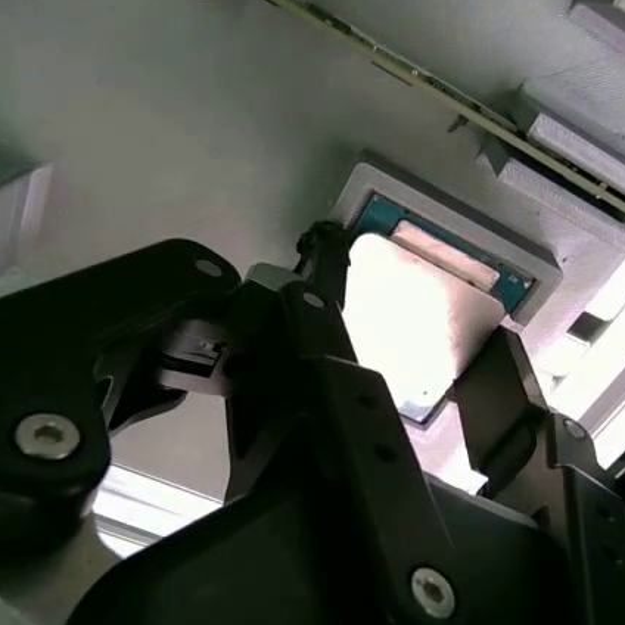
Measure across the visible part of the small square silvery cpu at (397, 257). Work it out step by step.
Real span ~ 5.1 cm
Edge pixels: (339, 200), (484, 341)
Span in the image = sqrt((484 - 339)**2 + (341 - 200)**2) = 202 px
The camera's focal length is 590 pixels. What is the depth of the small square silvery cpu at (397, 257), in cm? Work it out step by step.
Distance from the camera = focal length * real span / span in the image = 590 * 5.1 / 202 = 14.9 cm
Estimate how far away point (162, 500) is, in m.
0.22
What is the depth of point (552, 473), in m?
0.10
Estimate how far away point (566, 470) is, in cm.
10.3
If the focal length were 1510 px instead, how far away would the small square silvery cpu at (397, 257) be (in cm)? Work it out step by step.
Distance from the camera = focal length * real span / span in the image = 1510 * 5.1 / 202 = 38.1 cm
